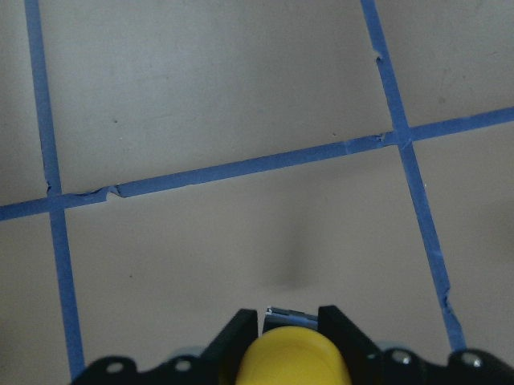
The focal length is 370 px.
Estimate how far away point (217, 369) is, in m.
0.11
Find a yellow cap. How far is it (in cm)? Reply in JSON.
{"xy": [290, 354], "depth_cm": 11.7}
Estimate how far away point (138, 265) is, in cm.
24.9
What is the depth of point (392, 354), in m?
0.11
